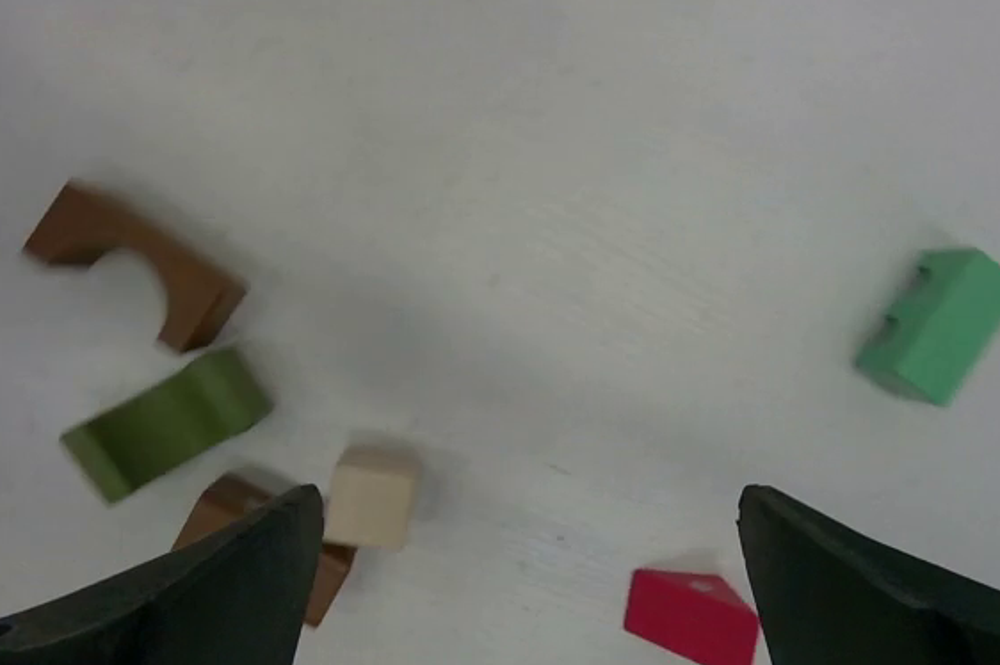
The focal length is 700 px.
Operator: left or right: which way does the pale block seen at (376, 479) go to reach the green block seen at (210, 402)?
A: right B: left
Robot: B
Operator: In the picture, would the pale block seen at (376, 479) be moved right or left to get to the brown arch?
A: left B: right
Robot: A
Operator: Relative to where the pale block seen at (376, 479) is in the frame, is the brown arch up or down?
A: up B: down
Robot: A
Operator: Relative to the photo, should the green block seen at (210, 402) be pushed down or up so it arrives at the brown arch?
A: down B: up
Robot: B
